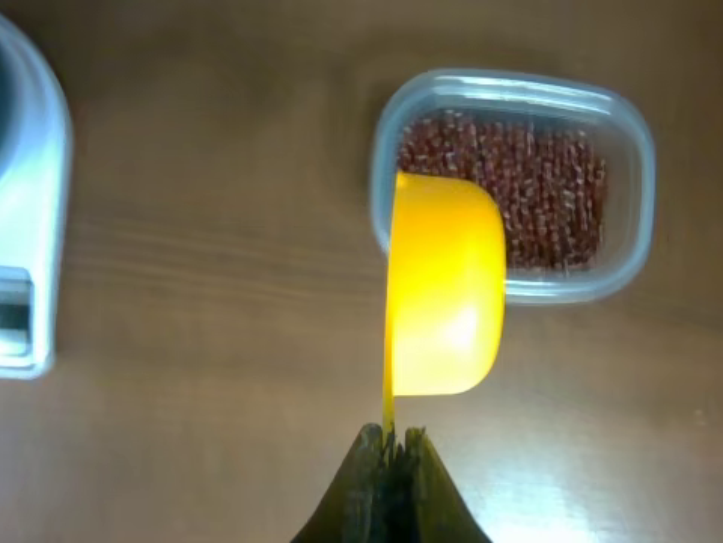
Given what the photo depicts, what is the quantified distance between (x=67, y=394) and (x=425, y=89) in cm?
29.8

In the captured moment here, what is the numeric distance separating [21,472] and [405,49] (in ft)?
1.258

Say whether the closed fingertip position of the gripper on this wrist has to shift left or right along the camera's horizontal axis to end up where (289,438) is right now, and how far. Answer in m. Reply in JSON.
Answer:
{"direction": "left", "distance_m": 0.055}

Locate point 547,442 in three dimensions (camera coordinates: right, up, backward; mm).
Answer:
(133, -123, -341)

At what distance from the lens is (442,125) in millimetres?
295

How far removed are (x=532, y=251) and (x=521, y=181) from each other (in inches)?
1.75

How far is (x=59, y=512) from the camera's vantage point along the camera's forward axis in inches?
13.05

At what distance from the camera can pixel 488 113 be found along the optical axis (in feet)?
0.955

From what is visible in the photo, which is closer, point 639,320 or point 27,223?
point 27,223

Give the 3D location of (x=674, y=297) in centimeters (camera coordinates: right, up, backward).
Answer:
(23.3, -2.0, -34.6)

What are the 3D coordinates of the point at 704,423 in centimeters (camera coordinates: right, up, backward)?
(25.5, -11.3, -34.4)

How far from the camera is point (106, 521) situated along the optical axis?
0.332 m

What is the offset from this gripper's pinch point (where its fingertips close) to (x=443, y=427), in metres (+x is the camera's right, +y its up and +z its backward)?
(0.050, -0.074, -0.244)

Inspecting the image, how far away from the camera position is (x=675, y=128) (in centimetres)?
34.9

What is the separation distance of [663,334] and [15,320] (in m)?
0.437

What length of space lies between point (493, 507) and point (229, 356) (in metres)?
0.212

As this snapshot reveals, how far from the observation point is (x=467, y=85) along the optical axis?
0.273 meters

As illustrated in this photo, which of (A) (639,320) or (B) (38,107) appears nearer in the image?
(B) (38,107)

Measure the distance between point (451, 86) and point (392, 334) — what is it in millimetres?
204

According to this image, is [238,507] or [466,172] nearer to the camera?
[466,172]

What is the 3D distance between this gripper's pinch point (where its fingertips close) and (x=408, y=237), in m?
0.047

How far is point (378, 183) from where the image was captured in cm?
27.1

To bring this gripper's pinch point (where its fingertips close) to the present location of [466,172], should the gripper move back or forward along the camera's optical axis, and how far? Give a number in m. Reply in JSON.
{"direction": "forward", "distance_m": 0.205}

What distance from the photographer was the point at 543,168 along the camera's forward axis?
0.994 feet

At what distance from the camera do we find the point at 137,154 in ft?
1.117
